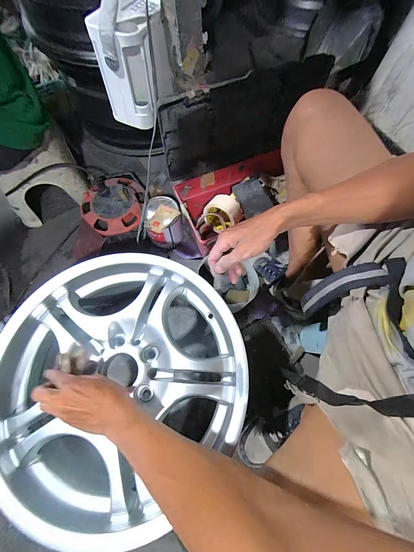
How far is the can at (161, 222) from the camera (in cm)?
66.8
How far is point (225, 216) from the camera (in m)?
0.63
